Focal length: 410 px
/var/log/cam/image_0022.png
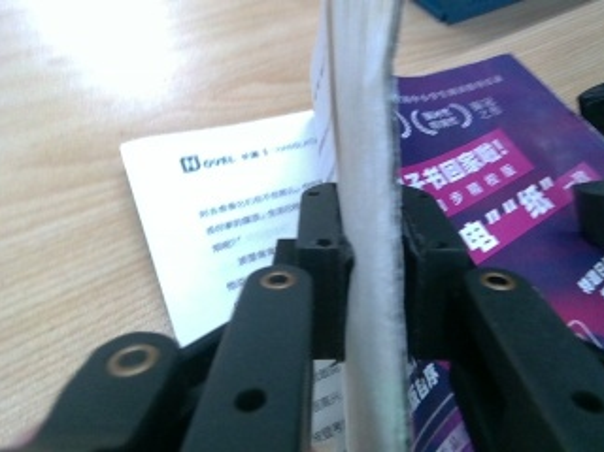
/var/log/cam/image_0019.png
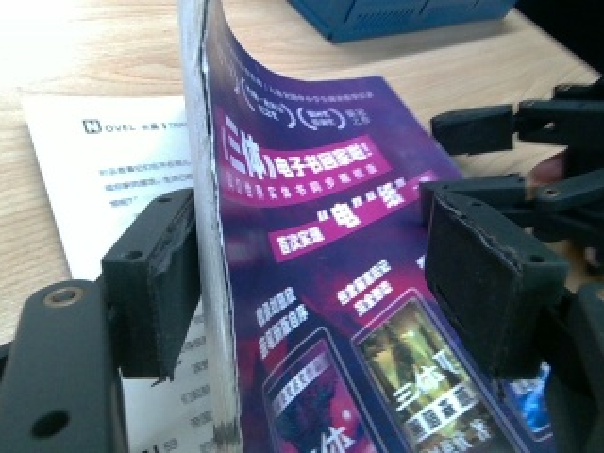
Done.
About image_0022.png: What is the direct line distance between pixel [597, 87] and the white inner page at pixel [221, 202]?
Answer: 6.4 in
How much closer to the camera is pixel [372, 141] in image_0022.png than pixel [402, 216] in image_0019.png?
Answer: 3.7 in
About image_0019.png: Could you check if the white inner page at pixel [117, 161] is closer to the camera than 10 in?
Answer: yes
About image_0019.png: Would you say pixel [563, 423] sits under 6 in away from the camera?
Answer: yes
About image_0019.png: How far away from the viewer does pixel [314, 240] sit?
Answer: 5.9 in
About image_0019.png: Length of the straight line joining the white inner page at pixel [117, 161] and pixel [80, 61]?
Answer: 2.3 in
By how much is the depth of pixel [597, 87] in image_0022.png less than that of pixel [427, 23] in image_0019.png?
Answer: 5.9 in
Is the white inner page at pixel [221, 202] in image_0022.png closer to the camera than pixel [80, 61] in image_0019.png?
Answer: yes
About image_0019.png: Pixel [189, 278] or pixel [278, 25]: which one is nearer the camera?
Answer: pixel [189, 278]
